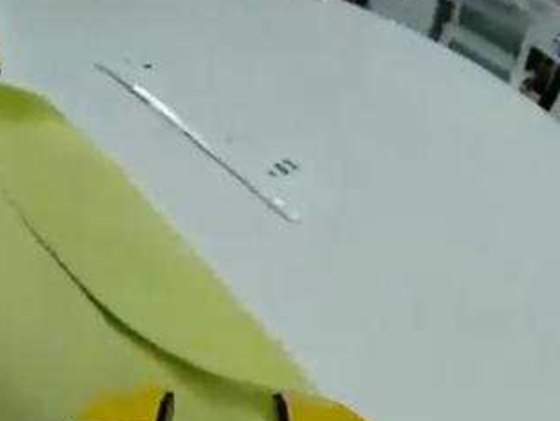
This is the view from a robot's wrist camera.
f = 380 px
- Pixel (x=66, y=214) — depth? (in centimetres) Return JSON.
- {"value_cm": 17.9}
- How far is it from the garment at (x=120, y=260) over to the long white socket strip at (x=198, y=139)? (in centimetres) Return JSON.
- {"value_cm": 10.4}
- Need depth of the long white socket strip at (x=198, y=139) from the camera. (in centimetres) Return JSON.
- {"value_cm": 24.0}
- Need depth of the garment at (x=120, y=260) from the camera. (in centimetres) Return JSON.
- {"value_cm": 16.7}
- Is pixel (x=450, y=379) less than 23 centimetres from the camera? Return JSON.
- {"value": true}
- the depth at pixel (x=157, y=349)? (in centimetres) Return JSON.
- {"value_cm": 14.3}
